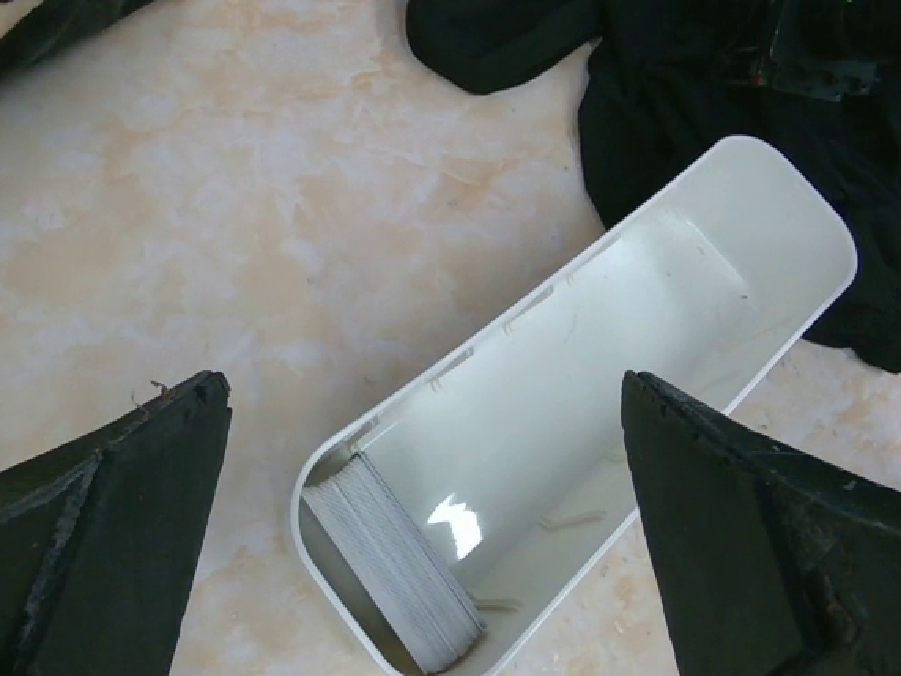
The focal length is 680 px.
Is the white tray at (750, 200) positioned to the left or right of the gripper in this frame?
Right.
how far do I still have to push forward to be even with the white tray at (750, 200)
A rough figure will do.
23 cm.
